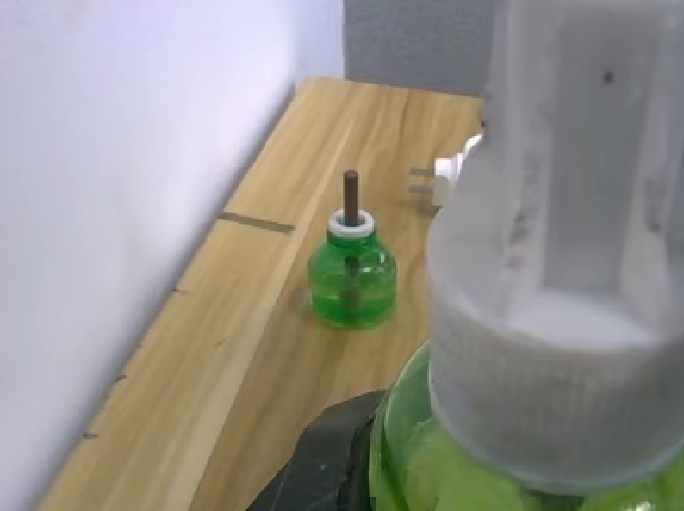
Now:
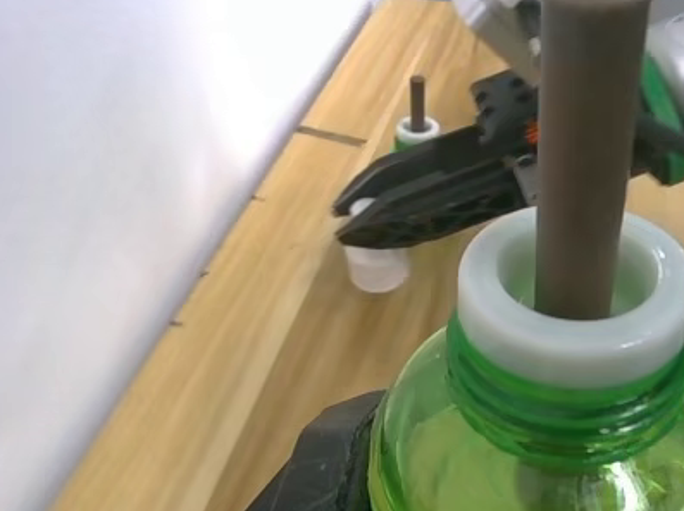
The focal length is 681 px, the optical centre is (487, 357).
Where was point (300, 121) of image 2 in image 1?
[223, 207]
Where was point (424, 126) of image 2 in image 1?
[358, 220]
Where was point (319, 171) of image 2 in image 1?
[245, 260]
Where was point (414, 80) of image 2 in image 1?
[347, 174]
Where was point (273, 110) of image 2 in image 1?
[195, 198]
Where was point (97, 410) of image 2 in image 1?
out of view
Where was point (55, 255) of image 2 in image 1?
out of view
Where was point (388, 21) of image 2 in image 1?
[312, 103]
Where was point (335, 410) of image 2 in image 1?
on the gripper
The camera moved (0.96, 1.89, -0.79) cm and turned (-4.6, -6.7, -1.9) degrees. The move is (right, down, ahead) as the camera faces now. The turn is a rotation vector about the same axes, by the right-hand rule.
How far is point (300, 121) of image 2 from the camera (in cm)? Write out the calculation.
In image 1: (223, 207)
Lens distortion: small
Corrected for the turn = (223, 207) rotated by (4.6, 6.7, 1.9) degrees = (312, 148)
Parallax in y = 148 − 121 = 27 px
Pixels from centre = 148 − 357 = -209 px
Depth = (focal length × move down − pixels from centre × move ahead) / parallax = (681 × 1.89 − (-209) × (-0.79)) / 27 = (1287.09 − 165.11) / 27 = 1121.98 / 27 = 41.6 cm
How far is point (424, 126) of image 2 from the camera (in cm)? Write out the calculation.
In image 1: (358, 220)
Lens distortion: small
Corrected for the turn = (358, 220) rotated by (4.6, 6.7, 1.9) degrees = (443, 162)
Parallax in y = 162 − 126 = 36 px
Pixels from centre = 162 − 357 = -195 px
Depth = (focal length × move down − pixels from centre × move ahead) / parallax = (681 × 1.89 − (-195) × (-0.79)) / 36 = (1287.09 − 154.05) / 36 = 1133.04 / 36 = 31.5 cm
